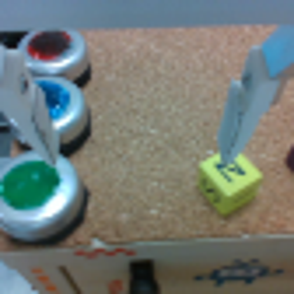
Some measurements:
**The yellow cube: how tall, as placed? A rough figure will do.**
I'd say 3 centimeters.

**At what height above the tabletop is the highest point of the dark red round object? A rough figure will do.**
It reaches 4 centimeters.

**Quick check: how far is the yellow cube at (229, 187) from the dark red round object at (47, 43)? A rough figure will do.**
I'd say 22 centimeters.

